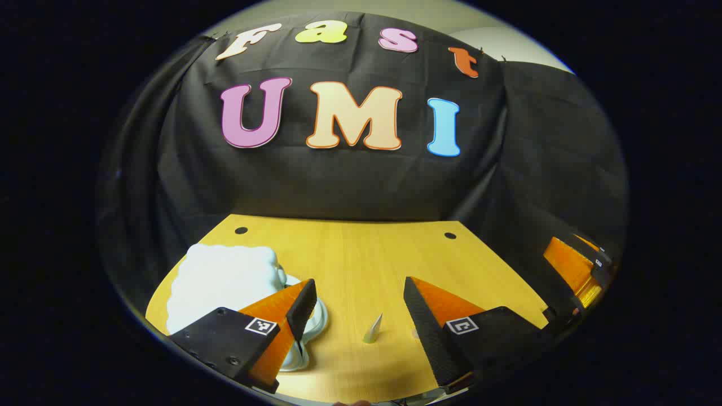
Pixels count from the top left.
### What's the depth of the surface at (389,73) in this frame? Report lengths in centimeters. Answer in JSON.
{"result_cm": 51.6}

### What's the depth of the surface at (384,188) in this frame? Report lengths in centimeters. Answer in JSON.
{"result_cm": 73.9}

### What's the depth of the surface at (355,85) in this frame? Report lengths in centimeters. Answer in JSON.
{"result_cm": 53.4}

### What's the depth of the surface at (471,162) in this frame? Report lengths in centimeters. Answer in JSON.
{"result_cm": 71.1}

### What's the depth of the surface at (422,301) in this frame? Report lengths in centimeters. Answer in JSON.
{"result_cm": 10.2}

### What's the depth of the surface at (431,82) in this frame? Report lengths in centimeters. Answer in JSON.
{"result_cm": 54.3}

